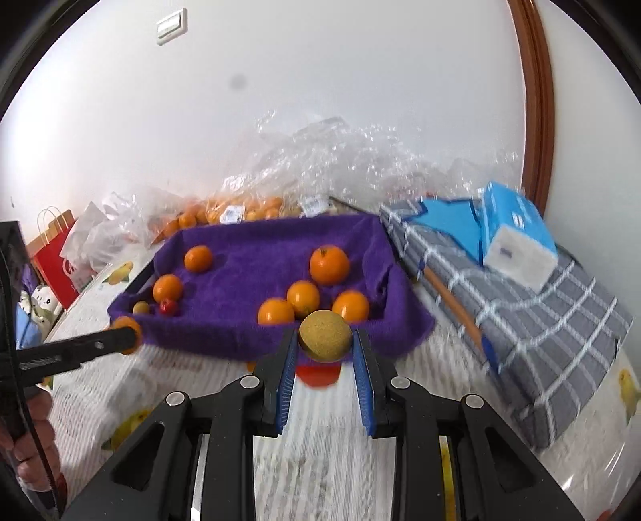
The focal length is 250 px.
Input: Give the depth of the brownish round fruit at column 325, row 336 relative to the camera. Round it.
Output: About 11 centimetres from the camera.
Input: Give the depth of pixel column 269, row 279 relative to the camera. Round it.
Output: About 29 centimetres from the camera.
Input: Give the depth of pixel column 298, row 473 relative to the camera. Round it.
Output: About 12 centimetres from the camera.
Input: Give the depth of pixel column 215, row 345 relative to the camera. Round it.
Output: About 20 centimetres from the camera.
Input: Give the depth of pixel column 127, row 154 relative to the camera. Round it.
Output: About 45 centimetres from the camera.
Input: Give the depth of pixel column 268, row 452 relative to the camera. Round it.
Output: About 13 centimetres from the camera.
